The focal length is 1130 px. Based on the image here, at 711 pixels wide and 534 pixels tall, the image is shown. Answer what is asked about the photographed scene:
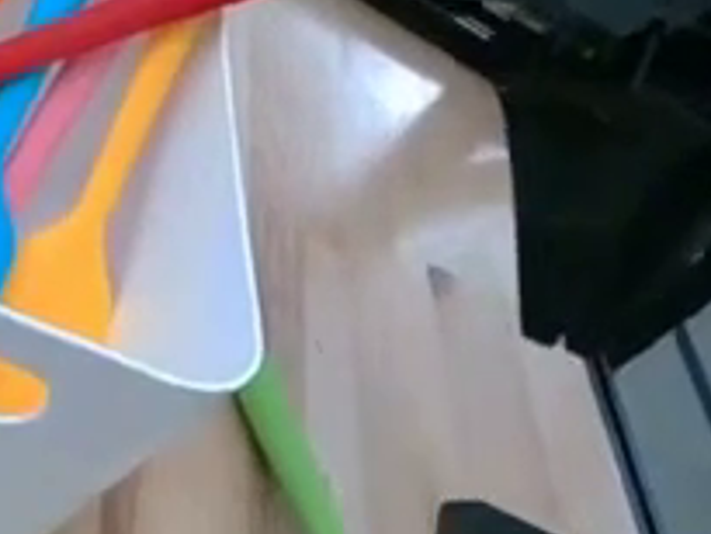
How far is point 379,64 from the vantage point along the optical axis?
0.65 metres

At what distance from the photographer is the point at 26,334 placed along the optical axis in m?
0.20

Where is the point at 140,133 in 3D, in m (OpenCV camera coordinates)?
(-0.062, -0.038, 0.320)

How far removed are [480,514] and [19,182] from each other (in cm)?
21.6

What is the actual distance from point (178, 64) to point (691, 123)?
14.0 centimetres

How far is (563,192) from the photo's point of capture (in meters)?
0.35

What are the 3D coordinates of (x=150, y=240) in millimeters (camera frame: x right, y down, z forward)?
(-56, -7, 305)

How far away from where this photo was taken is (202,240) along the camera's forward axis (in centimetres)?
28.1

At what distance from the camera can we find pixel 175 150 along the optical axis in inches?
12.54

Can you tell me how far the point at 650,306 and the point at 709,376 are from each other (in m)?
2.51

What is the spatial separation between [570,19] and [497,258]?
0.28 meters

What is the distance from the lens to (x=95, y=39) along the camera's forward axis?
0.31 metres

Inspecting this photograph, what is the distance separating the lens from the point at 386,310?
0.46m

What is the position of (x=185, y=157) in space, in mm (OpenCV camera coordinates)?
(-47, -30, 310)

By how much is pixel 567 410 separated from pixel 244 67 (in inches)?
8.28

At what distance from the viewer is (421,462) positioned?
1.319ft

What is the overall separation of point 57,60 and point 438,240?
264 mm

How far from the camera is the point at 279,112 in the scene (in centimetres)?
52.6
